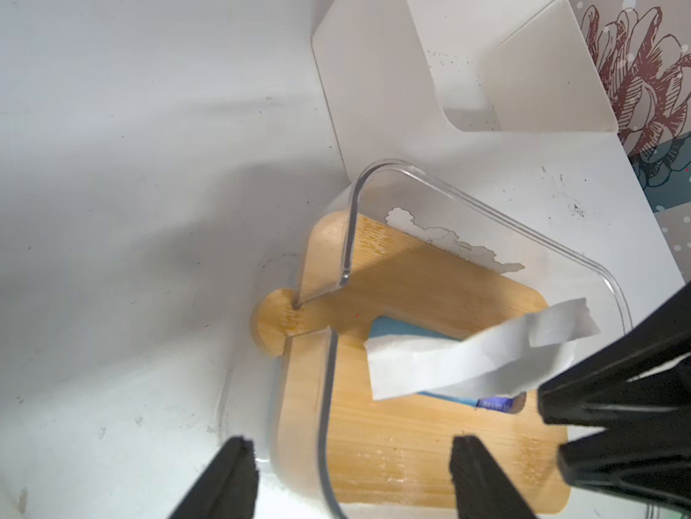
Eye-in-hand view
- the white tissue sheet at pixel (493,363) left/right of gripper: right
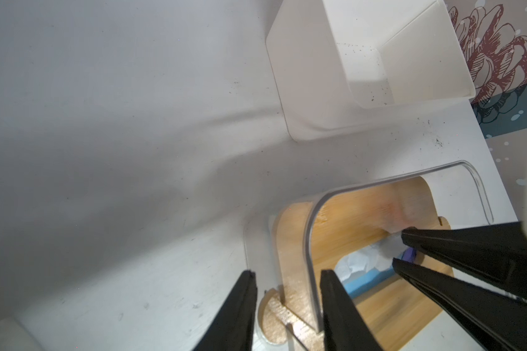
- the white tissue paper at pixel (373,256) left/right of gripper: right
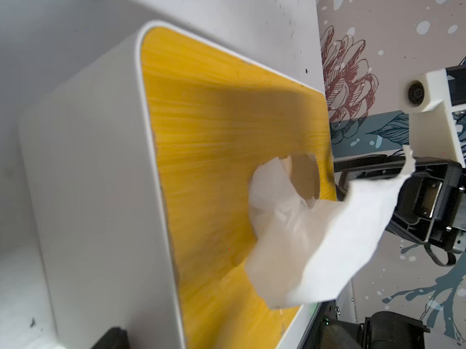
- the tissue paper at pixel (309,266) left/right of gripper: right
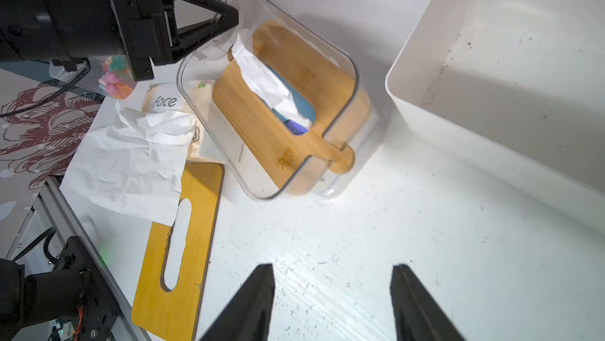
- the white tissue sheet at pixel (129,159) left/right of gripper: left
